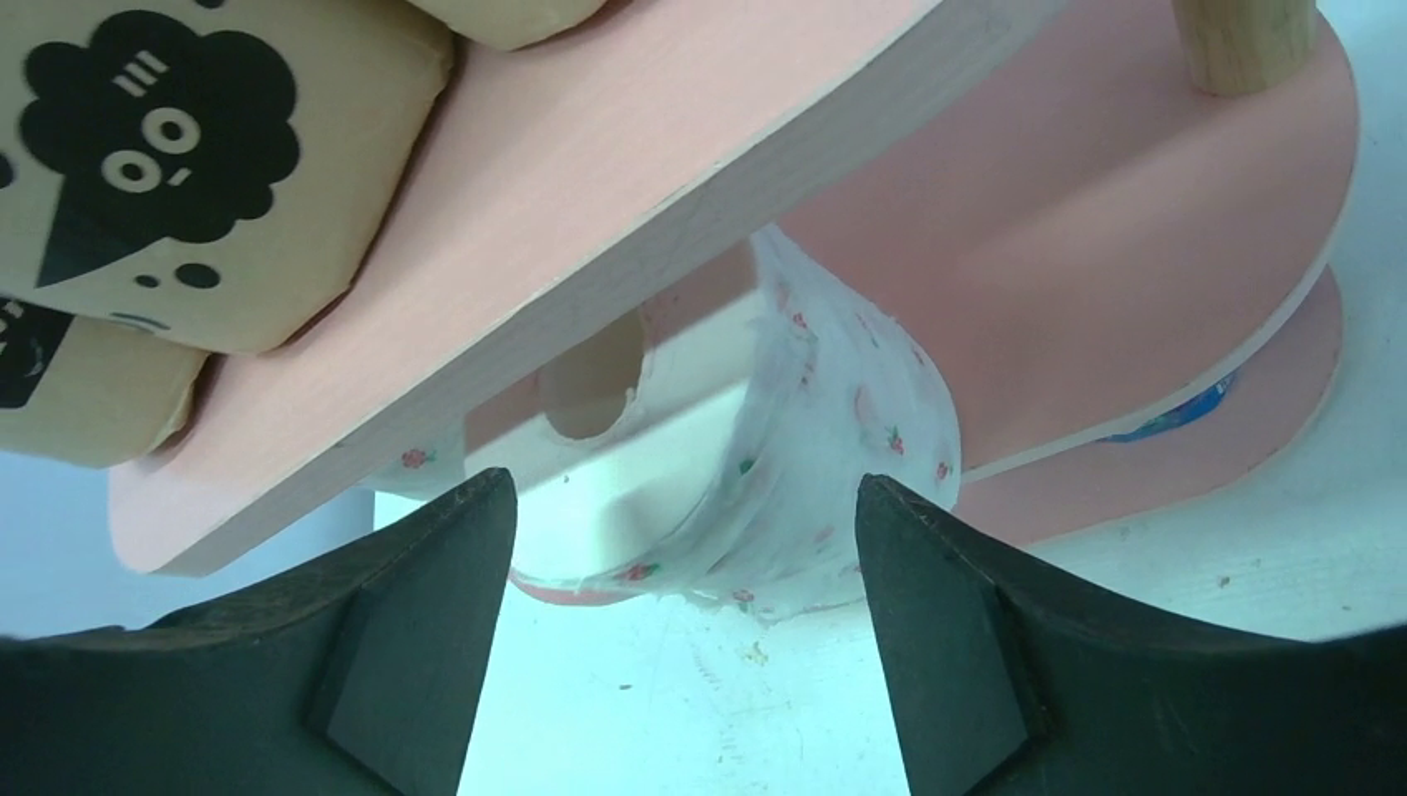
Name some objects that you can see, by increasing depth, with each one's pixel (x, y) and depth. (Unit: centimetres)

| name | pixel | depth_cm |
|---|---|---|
| toilet paper roll | [208, 174] | 13.6 |
| toilet paper roll | [742, 496] | 15.7 |
| toilet paper roll | [82, 392] | 19.7 |

